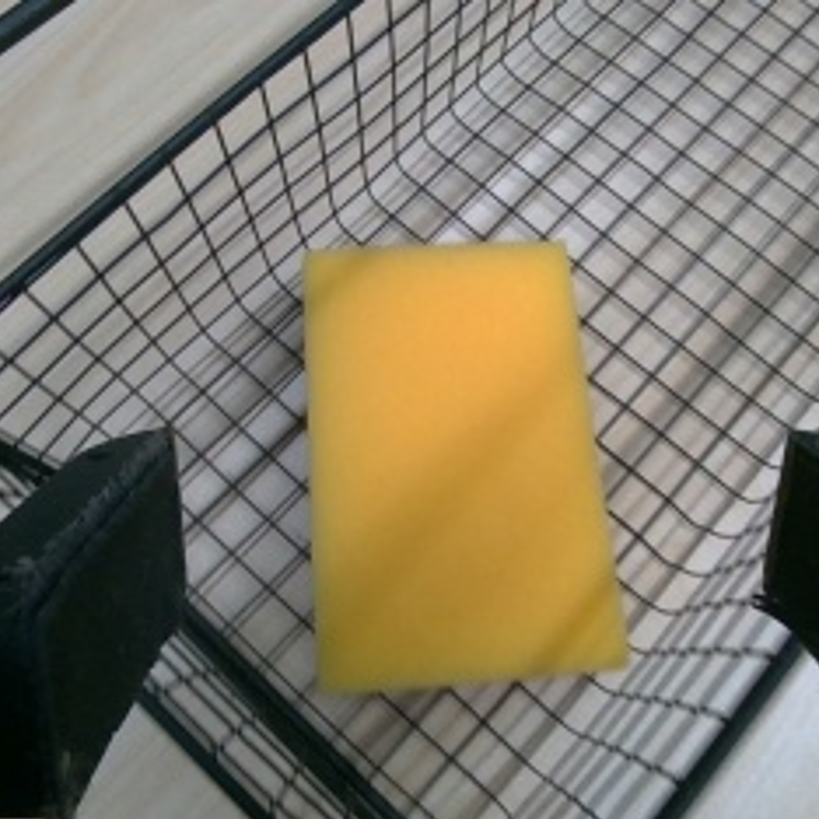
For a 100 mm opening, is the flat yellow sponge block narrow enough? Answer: yes
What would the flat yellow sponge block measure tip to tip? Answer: 102 mm
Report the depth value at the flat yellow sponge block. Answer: 171 mm
